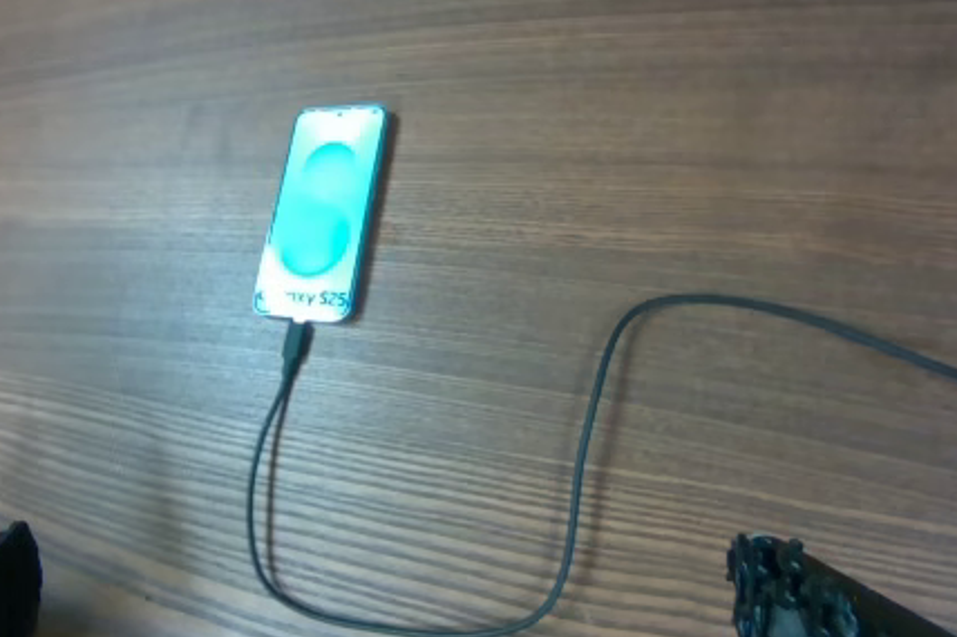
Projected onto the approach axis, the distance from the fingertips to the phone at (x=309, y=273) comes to three hundred fifty millimetres.
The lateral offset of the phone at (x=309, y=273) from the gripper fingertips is fifty-two millimetres left.
